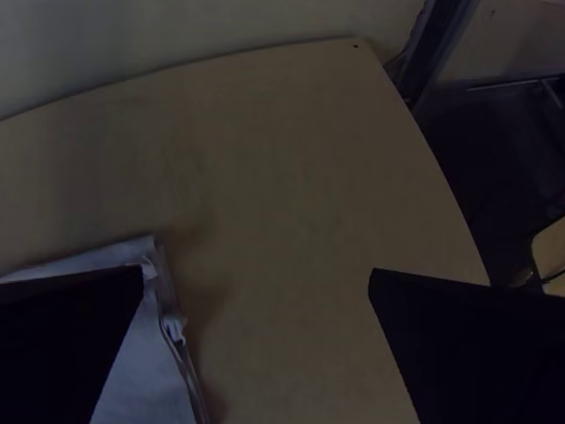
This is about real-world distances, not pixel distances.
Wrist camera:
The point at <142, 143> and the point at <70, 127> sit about 10.1 centimeters from each other.
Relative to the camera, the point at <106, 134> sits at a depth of 36.5 centimeters.
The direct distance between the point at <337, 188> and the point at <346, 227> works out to 4.2 centimeters.
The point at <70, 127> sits 36.3 centimeters from the camera.
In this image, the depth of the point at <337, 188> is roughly 36.6 centimeters.
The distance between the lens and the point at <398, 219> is 35.9 centimeters.
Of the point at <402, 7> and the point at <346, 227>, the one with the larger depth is the point at <402, 7>.
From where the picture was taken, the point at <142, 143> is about 36.4 centimeters away.
